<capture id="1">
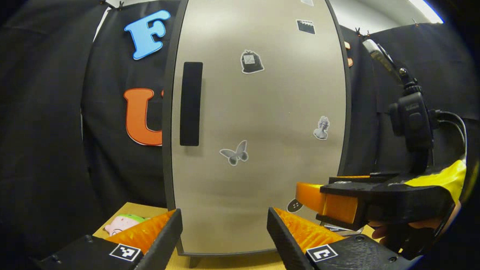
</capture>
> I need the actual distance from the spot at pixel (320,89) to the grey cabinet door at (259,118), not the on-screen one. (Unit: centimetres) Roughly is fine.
That's roughly 15 cm.
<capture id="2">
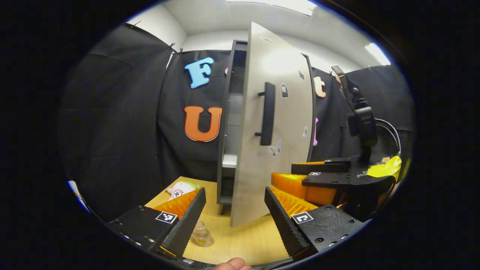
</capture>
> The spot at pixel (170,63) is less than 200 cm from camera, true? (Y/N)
Y
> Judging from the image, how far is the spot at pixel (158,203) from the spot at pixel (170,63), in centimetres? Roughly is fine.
That's roughly 126 cm.
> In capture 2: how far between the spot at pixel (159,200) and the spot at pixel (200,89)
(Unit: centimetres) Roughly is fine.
Approximately 89 cm.
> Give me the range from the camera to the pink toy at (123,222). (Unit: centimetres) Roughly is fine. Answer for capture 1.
Estimated at 41 cm.
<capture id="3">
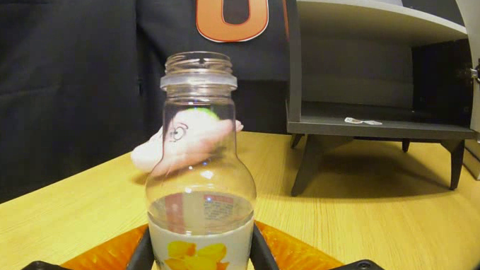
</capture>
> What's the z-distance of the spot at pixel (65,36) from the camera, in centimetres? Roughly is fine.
Depth: 49 cm.
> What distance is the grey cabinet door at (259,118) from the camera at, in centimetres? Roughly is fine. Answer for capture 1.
30 cm.
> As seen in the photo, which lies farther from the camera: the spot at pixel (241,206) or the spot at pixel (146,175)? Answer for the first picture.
The spot at pixel (146,175) is farther.
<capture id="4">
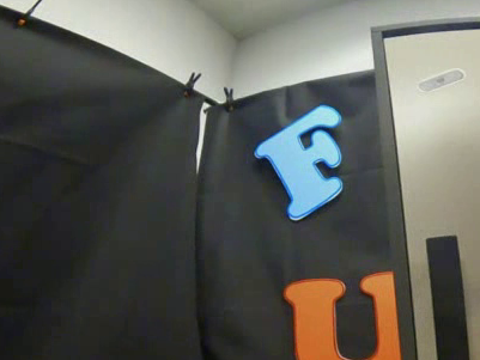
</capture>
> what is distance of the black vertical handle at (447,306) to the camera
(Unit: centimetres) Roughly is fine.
It's roughly 26 cm from the lens.
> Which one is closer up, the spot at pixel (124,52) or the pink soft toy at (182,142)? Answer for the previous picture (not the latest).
The pink soft toy at (182,142) is closer.
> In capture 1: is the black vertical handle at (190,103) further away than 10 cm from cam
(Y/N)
Y
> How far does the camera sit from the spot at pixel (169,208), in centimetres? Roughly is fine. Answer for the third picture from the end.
Estimated at 8 cm.
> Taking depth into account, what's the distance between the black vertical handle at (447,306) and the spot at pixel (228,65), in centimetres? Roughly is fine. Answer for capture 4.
The distance is about 210 cm.
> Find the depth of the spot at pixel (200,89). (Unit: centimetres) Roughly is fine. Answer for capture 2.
Around 83 cm.
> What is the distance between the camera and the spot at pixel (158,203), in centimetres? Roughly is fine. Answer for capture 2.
Depth: 41 cm.
